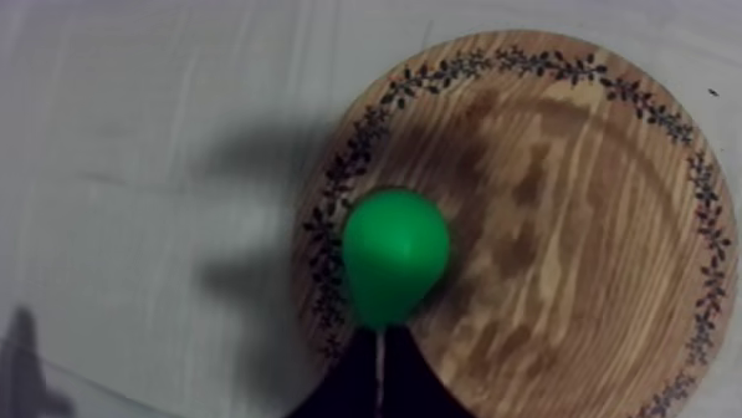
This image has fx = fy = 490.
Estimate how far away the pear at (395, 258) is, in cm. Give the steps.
Real span ≈ 5.8 cm
Edges: (342, 258), (448, 258)
Span in pixels = 448 − 342 = 106 px
Depth = focal length × real span / span in pixels = 490 × 5.8 / 106 = 26.8 cm
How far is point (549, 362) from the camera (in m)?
0.30
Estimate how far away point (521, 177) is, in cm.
30.3
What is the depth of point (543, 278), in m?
0.30
